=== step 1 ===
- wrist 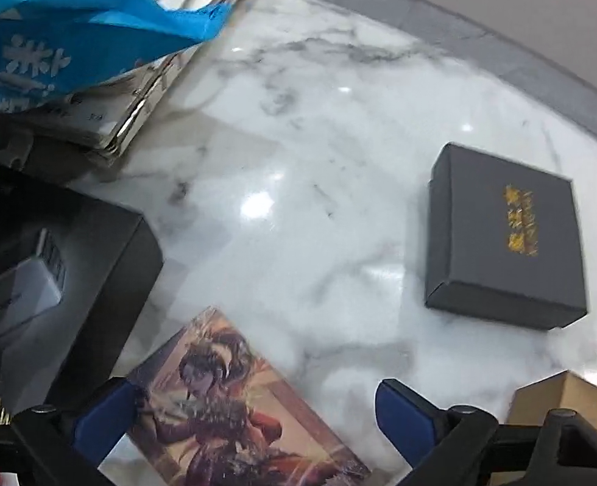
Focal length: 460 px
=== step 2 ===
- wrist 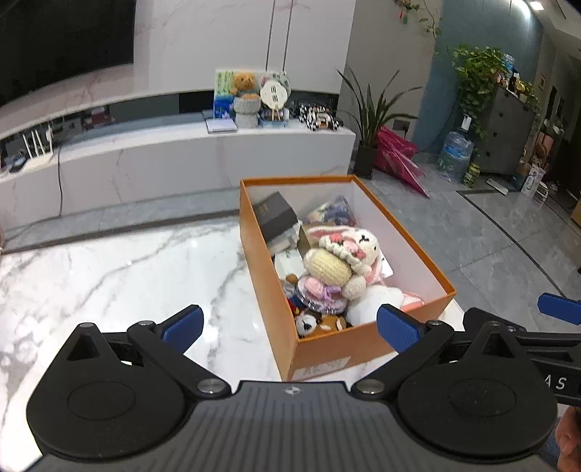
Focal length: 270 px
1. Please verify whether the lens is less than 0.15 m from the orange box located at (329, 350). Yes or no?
no
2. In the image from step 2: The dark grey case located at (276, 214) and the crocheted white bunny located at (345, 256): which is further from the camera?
the dark grey case
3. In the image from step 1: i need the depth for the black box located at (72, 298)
approximately 0.145 m
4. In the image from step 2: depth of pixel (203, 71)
approximately 1.158 m
